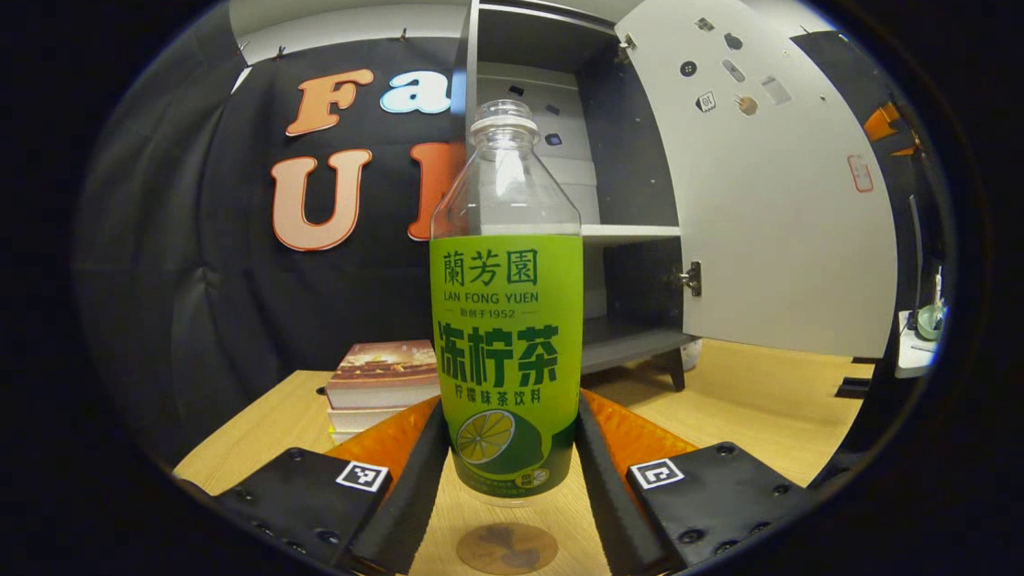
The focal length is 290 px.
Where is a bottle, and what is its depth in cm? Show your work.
Pixel: (505, 224)
Endpoints: (432, 305), (581, 300)
Size in pixels = sqrt((581 - 432)^2 + (305 - 300)^2) = 149 px
Physical size: about 5.3 cm
Depth = focal length * physical size / size in pixels = 290 * 5.3 / 149 = 10.3 cm
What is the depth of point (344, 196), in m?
0.695
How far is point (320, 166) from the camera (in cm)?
67.7
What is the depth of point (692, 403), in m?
0.351
